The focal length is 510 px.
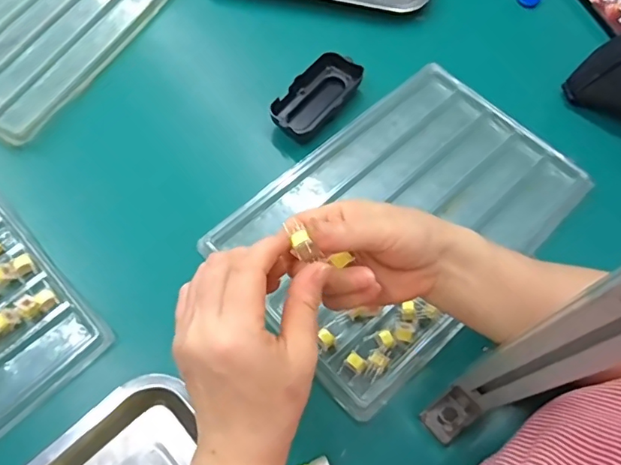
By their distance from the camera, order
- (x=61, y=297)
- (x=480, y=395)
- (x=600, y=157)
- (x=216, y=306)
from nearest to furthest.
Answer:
(x=216, y=306)
(x=480, y=395)
(x=61, y=297)
(x=600, y=157)

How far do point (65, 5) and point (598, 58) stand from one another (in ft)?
1.975

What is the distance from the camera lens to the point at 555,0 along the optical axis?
613 mm

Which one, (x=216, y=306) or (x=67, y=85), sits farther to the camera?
(x=67, y=85)

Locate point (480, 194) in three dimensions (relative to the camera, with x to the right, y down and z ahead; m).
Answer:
(0.169, -0.038, 0.507)

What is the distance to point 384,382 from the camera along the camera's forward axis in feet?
1.317

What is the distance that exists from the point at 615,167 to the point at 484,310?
30.0cm

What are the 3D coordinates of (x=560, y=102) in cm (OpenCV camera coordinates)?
(27.0, -14.1, 55.1)

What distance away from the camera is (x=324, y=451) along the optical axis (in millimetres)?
389

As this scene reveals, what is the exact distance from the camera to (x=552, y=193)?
0.498 meters

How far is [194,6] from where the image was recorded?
24.12 inches

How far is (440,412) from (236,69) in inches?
19.02

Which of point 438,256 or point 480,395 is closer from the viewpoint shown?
point 438,256

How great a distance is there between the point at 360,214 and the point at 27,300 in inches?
11.39

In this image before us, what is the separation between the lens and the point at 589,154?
1.776 feet

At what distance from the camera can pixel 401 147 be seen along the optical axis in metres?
0.524

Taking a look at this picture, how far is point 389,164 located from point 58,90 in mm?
367

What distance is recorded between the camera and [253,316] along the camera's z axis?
24.4cm

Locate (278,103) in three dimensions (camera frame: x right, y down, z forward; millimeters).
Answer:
(-33, -129, 507)

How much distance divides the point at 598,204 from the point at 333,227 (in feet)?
1.308

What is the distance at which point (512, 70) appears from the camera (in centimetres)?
57.5

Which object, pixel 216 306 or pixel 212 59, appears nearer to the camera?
pixel 216 306

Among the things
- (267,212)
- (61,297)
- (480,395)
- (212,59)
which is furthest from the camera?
(212,59)
